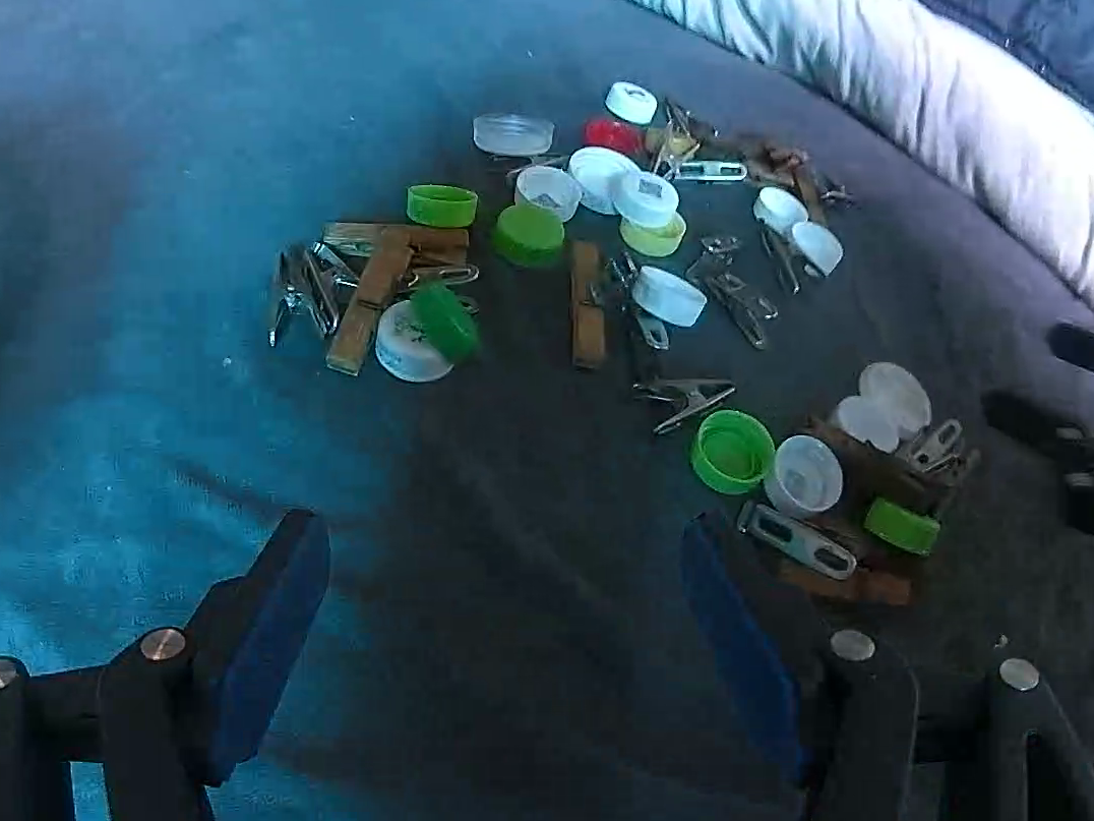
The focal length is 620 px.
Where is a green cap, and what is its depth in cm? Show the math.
Location: (449, 329)
Opposite edges: (418, 286), (470, 356)
Size in the image = √((470 - 418)² + (356 - 286)²) = 87 px
Actual size ≈ 3.1 cm
Distance = focal length · actual size / size in the image = 620 · 3.1 / 87 = 22.1 cm
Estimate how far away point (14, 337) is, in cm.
20.1
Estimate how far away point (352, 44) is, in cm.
36.5
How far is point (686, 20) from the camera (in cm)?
44.7
